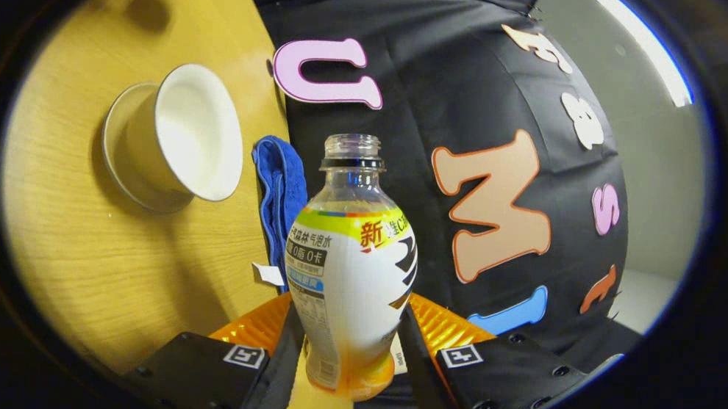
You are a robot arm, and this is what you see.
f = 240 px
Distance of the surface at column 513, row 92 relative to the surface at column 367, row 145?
Approximately 74.8 centimetres.
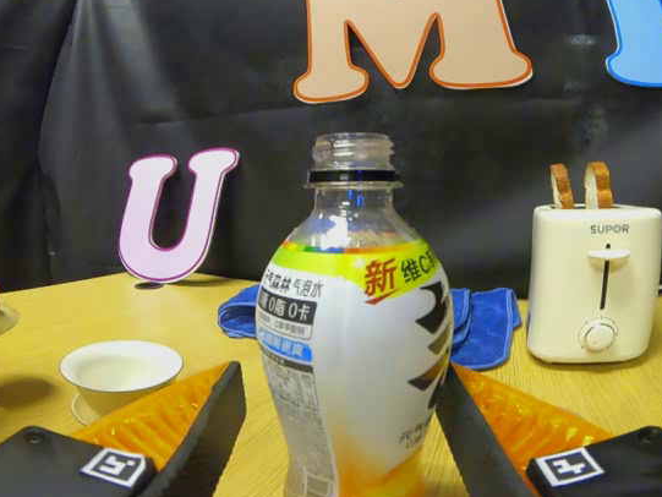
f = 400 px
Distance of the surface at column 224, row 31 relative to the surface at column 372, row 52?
Approximately 33.1 centimetres.
